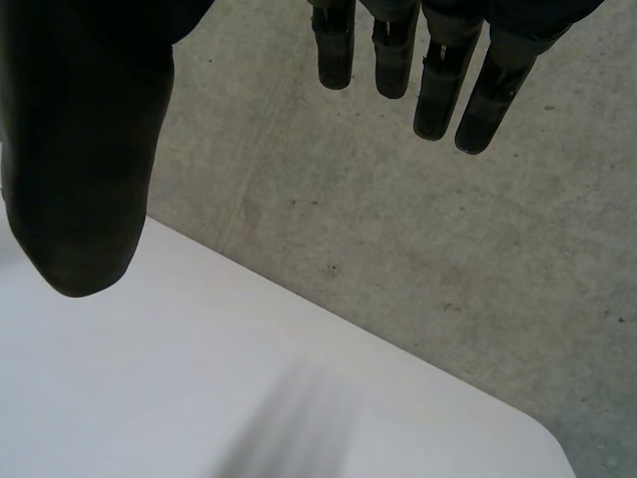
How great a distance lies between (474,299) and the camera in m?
0.65

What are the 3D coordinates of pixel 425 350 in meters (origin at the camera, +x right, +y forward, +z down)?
(0.185, 0.686, 0.193)

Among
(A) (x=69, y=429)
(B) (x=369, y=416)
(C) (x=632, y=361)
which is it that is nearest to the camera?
(A) (x=69, y=429)

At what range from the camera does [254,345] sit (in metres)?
0.54

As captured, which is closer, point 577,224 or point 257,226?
point 577,224

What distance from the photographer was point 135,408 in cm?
37.7

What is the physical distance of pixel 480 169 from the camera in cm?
60.8

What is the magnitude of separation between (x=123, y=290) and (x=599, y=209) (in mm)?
693

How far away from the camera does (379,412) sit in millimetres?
505

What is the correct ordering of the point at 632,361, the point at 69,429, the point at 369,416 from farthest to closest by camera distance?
1. the point at 632,361
2. the point at 369,416
3. the point at 69,429

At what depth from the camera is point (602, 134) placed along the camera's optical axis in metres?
0.56

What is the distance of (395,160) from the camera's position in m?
0.64

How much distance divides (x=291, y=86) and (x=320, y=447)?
1.754 feet

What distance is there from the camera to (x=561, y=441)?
2.156ft

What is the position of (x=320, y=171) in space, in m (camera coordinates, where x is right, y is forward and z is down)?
(0.003, 0.673, -0.114)

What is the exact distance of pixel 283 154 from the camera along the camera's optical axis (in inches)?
26.93

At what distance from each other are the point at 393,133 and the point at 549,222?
274mm

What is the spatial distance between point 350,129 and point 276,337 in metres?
0.35

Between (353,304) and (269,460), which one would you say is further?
(353,304)

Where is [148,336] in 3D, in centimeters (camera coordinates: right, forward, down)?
(-20.4, 47.2, 11.7)

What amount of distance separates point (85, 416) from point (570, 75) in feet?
2.35

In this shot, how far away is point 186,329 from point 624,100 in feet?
2.21
